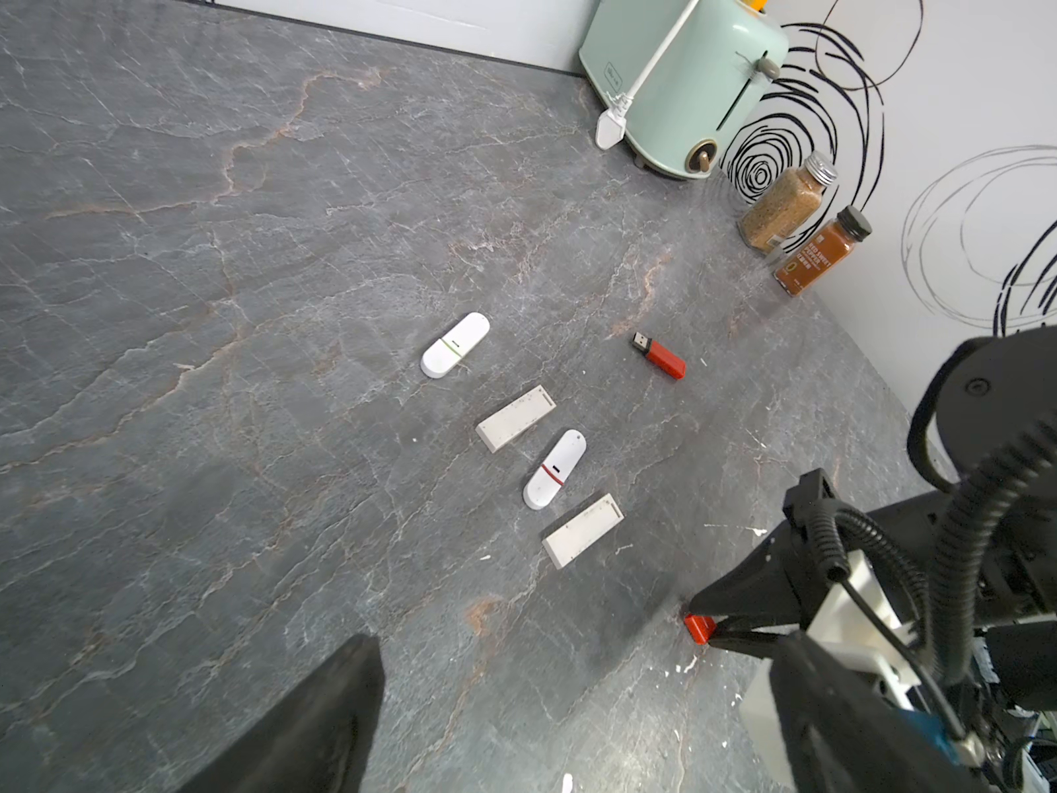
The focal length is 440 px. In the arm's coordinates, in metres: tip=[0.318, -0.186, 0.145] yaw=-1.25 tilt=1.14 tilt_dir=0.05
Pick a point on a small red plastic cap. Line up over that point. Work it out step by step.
Small red plastic cap: pixel (700, 626)
Where the gripper would land: (421, 690)
Gap right in the picture ≈ 0.163 m
Gap up in the picture ≈ 0.035 m
Picture right, in the arm's axes = (cos(yaw), sin(yaw)) = (cos(-1.25), sin(-1.25)) = (0.315, -0.949)
Picture up, in the arm's axes = (-sin(yaw), cos(yaw)) = (0.949, 0.315)
Move = gap right · picture right + gap up · picture up = 0.163 · (0.315, -0.949) + 0.035 · (0.949, 0.315) = (0.085, -0.144) m
Goal = tip + move = (0.318, -0.186) + (0.085, -0.144) = (0.403, -0.330) m
Length of the move = √(0.085² + (-0.144)²) = 0.167 m
Lined up to begin with (within 0.02 m)? 0.167 ≥ 0.02, so no
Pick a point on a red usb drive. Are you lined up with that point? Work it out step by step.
Red usb drive: pixel (656, 353)
Where the gripper would land: (421, 690)
Gap right in the picture ≈ 0.152 m
Gap up in the picture ≈ 0.232 m
Picture right, in the arm's axes = (cos(yaw), sin(yaw)) = (cos(-1.25), sin(-1.25)) = (0.315, -0.949)
Picture up, in the arm's axes = (-sin(yaw), cos(yaw)) = (0.949, 0.315)
Move = gap right · picture right + gap up · picture up = 0.152 · (0.315, -0.949) + 0.232 · (0.949, 0.315) = (0.268, -0.071) m
Goal = tip + move = (0.318, -0.186) + (0.268, -0.071) = (0.586, -0.257) m
Length of the move = √(0.268² + (-0.071)²) = 0.277 m
Lined up (within 0.02 m)? 0.277 ≥ 0.02, so no
